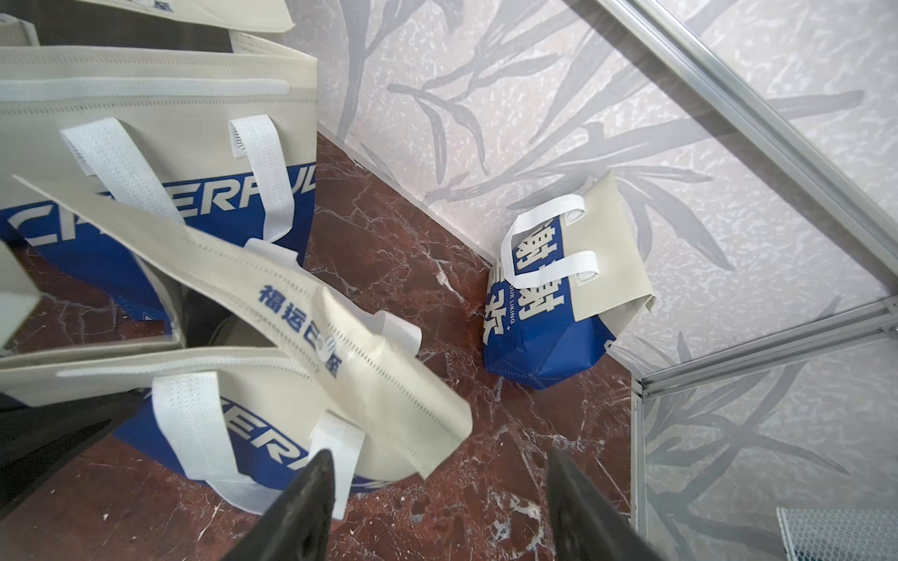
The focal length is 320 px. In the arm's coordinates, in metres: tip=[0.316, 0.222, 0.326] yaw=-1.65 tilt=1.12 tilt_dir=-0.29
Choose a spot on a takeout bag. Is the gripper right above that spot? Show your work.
Takeout bag: pixel (568, 287)
Where the gripper would land: (370, 486)
Gap right in the picture ~ 0.225 m
Gap up in the picture ~ 0.202 m
Picture right, in the arm's axes = (cos(yaw), sin(yaw)) = (cos(-1.65), sin(-1.65)) = (-0.079, -0.997)
Picture up, in the arm's axes = (-sin(yaw), cos(yaw)) = (0.997, -0.079)
Move = gap right * picture right + gap up * picture up = 0.225 * (-0.079, -0.997) + 0.202 * (0.997, -0.079) = (0.184, -0.240) m
Target = tip + move = (0.316, 0.222) + (0.184, -0.240) = (0.500, -0.018) m
Distance to move = sqrt(0.184**2 + (-0.240)**2) = 0.302 m
Lined up (within 0.02 m)? 0.302 >= 0.02, so no
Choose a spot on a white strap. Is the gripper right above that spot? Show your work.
White strap: pixel (101, 145)
Where the gripper would land: (370, 486)
Gap right in the picture ~ -0.184 m
Gap up in the picture ~ 0.154 m
Picture right, in the arm's axes = (cos(yaw), sin(yaw)) = (cos(-1.65), sin(-1.65)) = (-0.079, -0.997)
Picture up, in the arm's axes = (-sin(yaw), cos(yaw)) = (0.997, -0.079)
Move = gap right * picture right + gap up * picture up = -0.184 * (-0.079, -0.997) + 0.154 * (0.997, -0.079) = (0.168, 0.171) m
Target = tip + move = (0.316, 0.222) + (0.168, 0.171) = (0.484, 0.393) m
Distance to move = sqrt(0.168**2 + 0.171**2) = 0.240 m
Lined up (within 0.02 m)? 0.240 >= 0.02, so no
